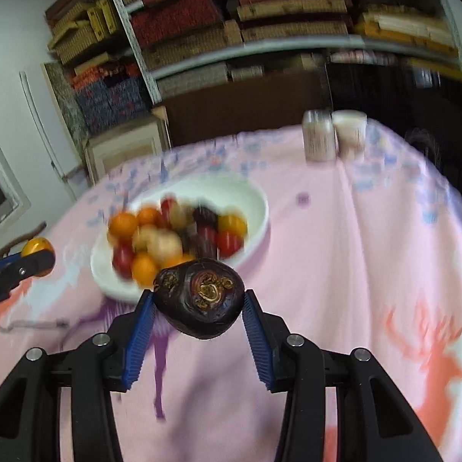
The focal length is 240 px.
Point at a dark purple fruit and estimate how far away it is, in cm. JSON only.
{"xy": [198, 296], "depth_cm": 10.8}
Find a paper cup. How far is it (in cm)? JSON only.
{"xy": [349, 122], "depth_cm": 32.2}
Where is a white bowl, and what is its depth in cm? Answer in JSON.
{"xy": [222, 191], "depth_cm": 37.5}
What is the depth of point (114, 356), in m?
0.071
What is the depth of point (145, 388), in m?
0.182
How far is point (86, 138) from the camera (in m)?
1.456
